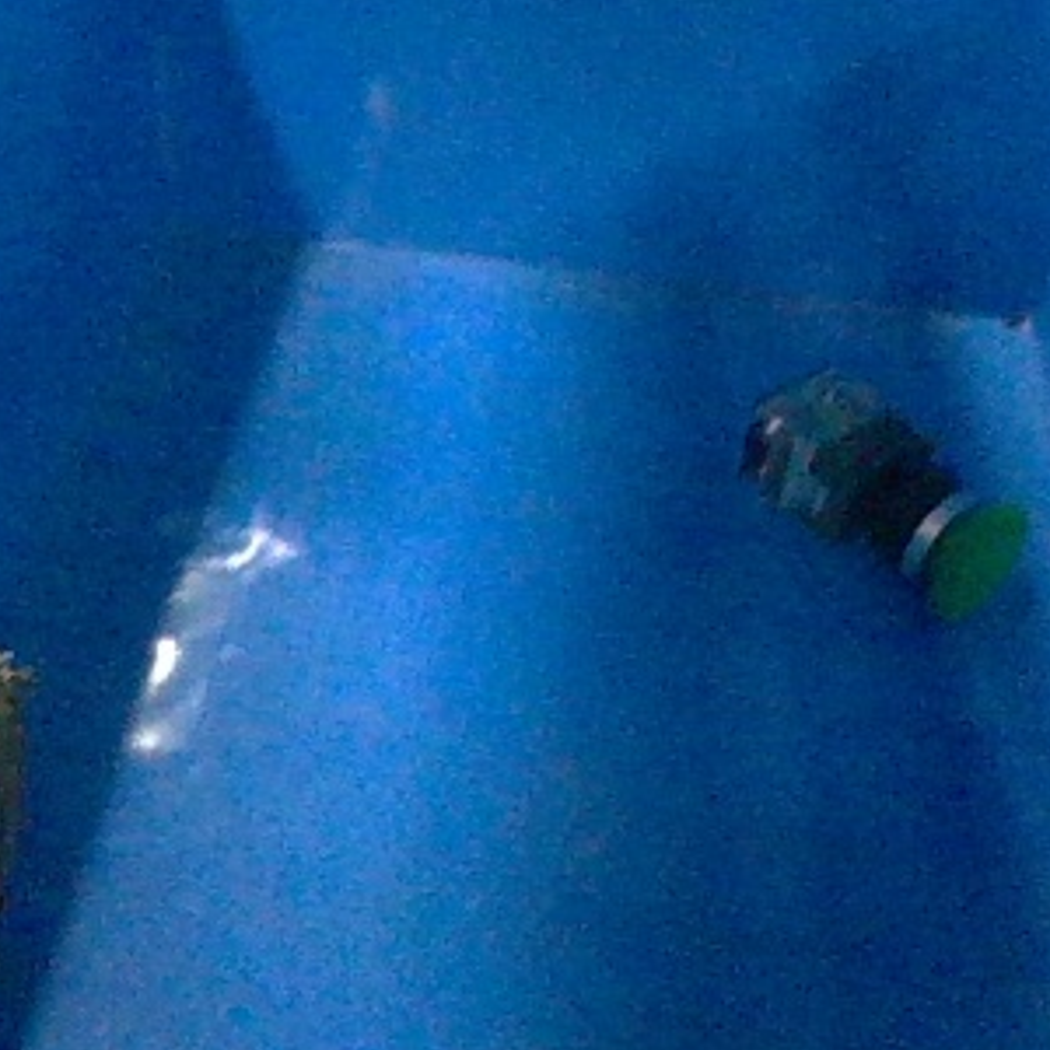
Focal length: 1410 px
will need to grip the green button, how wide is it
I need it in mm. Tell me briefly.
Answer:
Around 38 mm, I'd say.
